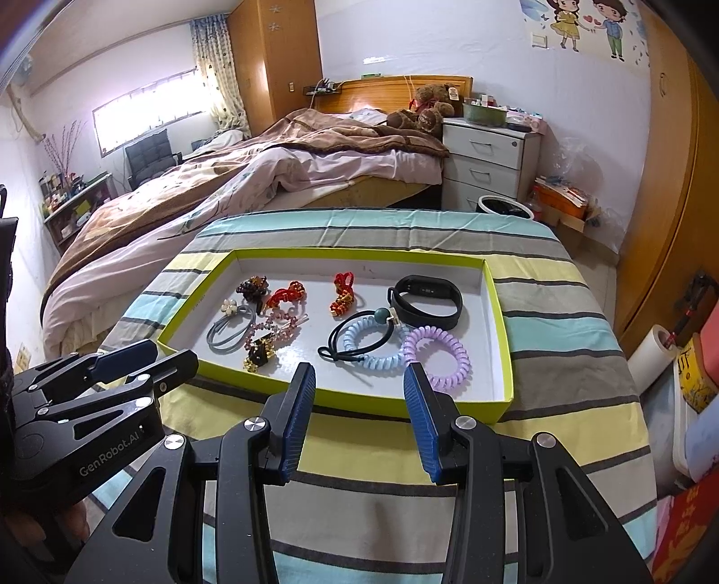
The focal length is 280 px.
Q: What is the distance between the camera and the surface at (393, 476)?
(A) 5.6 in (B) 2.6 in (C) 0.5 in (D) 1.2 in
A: A
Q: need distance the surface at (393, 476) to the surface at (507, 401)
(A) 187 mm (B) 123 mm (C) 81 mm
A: C
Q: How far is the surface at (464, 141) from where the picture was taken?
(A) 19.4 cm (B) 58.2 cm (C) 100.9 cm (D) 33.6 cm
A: C
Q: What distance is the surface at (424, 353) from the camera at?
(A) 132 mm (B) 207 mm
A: B
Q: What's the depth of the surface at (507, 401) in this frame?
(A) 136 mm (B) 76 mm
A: A
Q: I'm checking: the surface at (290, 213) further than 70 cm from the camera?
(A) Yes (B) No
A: B
